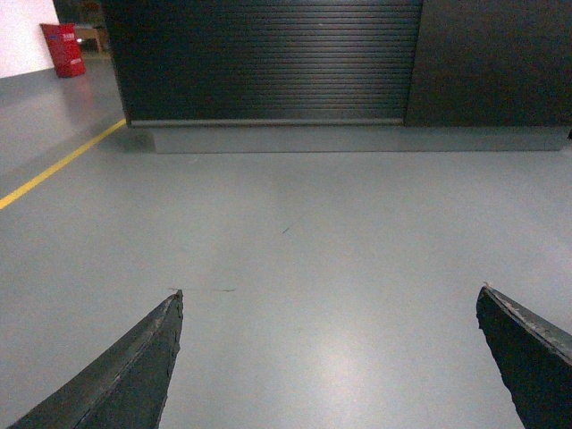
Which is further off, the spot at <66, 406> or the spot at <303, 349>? The spot at <303, 349>.
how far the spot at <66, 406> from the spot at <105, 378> 0.3 inches.
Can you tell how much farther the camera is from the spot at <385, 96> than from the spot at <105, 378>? 64.4 inches.
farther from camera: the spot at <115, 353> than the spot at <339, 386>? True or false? False.
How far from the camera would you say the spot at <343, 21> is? 61.0 inches.
